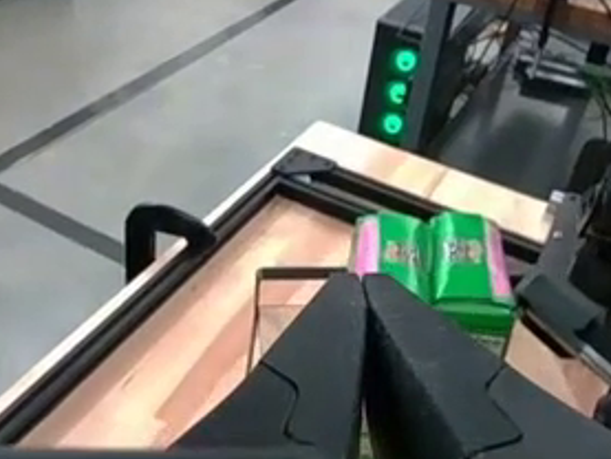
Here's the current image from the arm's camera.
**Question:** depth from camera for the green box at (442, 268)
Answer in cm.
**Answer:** 35.4 centimeters

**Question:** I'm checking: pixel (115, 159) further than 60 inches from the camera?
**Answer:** yes

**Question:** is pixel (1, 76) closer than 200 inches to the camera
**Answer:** yes

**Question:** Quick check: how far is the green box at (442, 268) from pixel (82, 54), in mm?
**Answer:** 3086 millimeters

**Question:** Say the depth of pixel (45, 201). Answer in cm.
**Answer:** 226.7 centimeters

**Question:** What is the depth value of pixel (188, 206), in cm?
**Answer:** 233.9 centimeters

